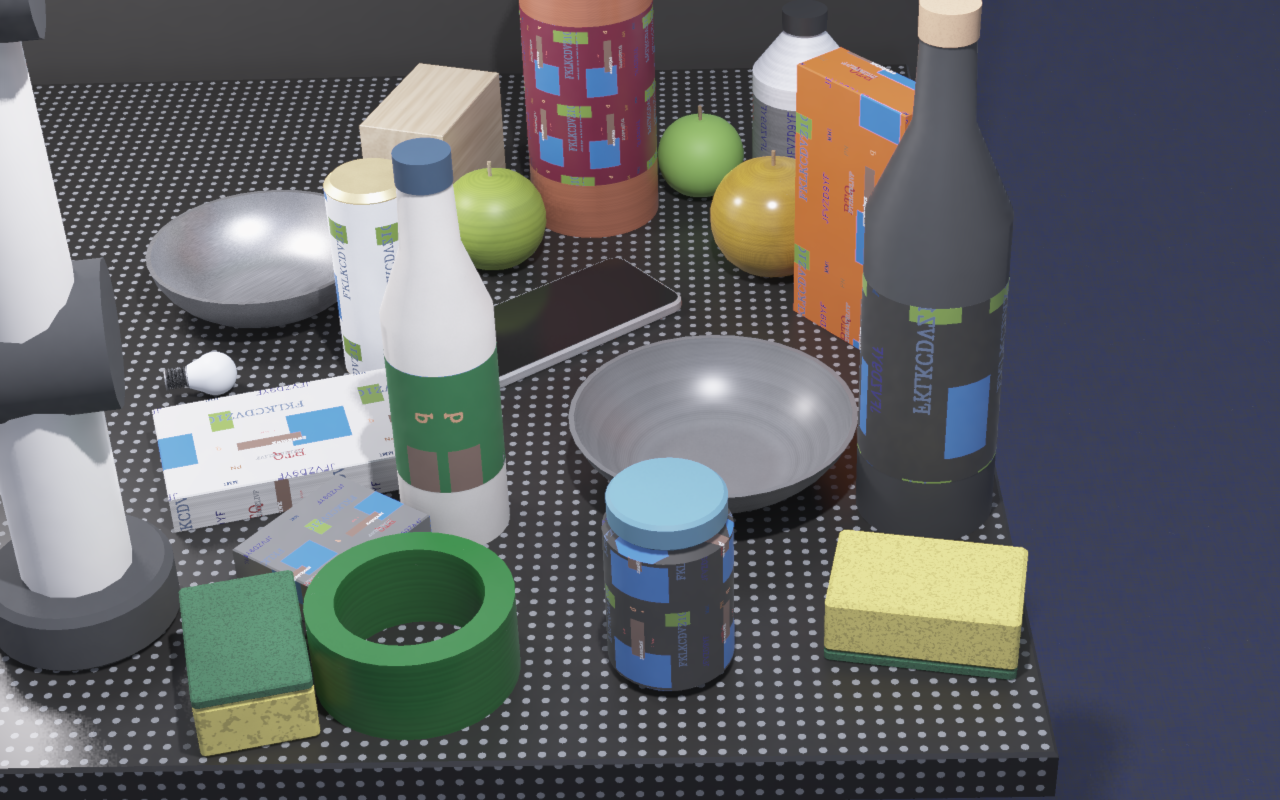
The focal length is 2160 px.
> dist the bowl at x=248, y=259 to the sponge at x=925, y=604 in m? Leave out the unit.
0.58
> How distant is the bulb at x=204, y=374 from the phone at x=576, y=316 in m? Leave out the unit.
0.24
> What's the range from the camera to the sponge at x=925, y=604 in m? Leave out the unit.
1.08
